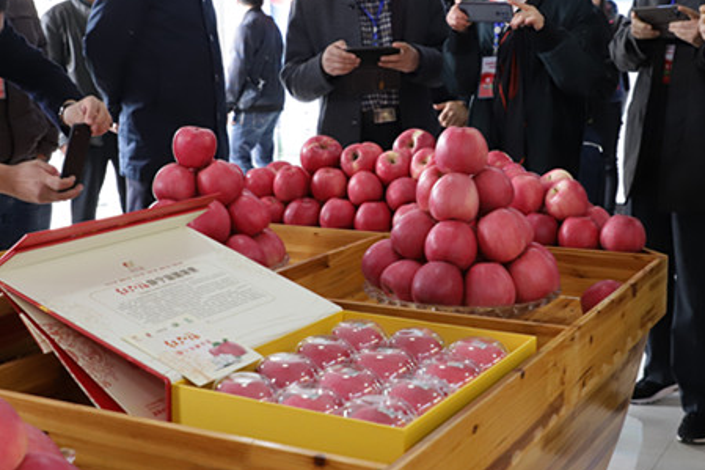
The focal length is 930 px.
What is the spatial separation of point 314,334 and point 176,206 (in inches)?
12.4

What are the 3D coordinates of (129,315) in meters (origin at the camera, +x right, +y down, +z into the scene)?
(-0.29, 0.11, 1.23)

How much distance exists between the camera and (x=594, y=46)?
3.29m

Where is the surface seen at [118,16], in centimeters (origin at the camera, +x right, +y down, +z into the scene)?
(-77, -72, 302)

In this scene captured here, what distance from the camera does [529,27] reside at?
3.20m

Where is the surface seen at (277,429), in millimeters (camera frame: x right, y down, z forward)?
(-88, 225, 1092)

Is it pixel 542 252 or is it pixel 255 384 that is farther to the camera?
pixel 542 252

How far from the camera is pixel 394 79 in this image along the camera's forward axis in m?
3.29

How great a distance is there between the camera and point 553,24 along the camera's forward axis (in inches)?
126

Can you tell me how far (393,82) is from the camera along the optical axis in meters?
3.29

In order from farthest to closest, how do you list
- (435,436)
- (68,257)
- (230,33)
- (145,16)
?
(230,33) > (145,16) > (68,257) > (435,436)

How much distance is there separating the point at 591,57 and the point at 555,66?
0.16 meters

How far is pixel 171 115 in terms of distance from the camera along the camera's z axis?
3.14 meters

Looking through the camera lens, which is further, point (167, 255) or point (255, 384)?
point (167, 255)

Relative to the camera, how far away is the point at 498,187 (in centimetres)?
178

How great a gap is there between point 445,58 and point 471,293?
1805 millimetres

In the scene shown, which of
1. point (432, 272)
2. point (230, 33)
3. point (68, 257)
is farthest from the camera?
point (230, 33)

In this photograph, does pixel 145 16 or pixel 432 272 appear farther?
pixel 145 16

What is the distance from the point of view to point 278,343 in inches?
52.8

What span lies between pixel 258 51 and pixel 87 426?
5.53m

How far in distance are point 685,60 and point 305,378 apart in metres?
2.10

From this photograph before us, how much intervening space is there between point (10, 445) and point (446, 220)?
109 cm

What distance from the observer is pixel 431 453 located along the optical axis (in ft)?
3.32
